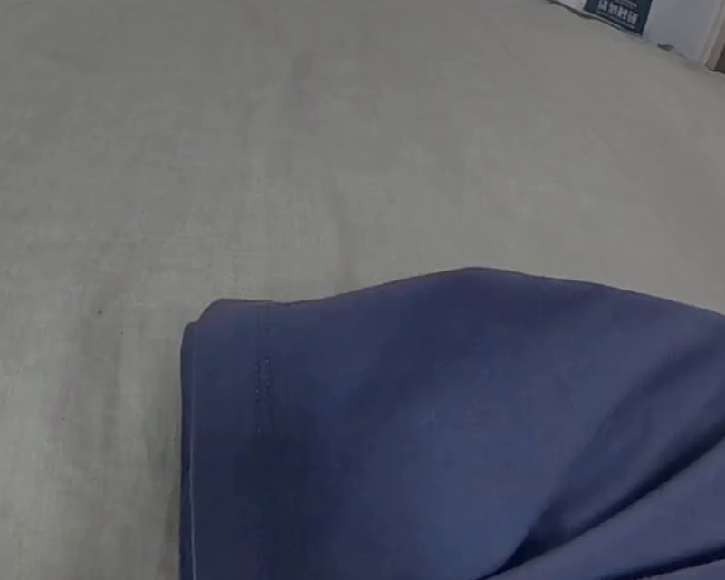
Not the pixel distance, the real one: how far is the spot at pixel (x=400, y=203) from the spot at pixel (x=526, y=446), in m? 0.129 m.
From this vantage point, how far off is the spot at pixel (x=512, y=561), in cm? 12.9 cm.
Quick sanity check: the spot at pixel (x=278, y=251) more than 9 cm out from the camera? Yes.
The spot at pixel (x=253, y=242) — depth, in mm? 195 mm.
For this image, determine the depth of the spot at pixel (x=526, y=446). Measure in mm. 143 mm.
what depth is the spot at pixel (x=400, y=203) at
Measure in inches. 9.3 in.
